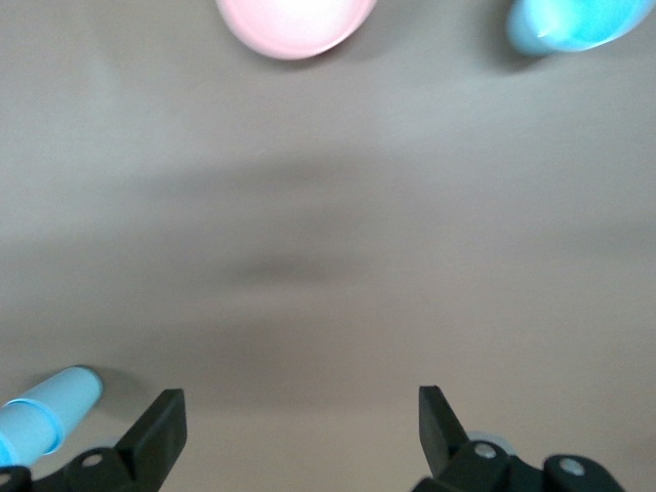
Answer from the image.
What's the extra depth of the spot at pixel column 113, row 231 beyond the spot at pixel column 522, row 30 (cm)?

14.5 cm

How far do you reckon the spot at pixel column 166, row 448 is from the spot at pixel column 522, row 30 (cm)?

37.0 cm

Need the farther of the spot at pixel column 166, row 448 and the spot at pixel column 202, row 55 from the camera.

the spot at pixel column 202, row 55

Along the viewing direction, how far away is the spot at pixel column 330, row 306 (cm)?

45.2 cm

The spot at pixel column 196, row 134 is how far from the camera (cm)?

41.6 cm

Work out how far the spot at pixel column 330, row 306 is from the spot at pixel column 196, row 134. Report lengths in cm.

23.6 cm

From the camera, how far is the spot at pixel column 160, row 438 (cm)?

12.6 cm

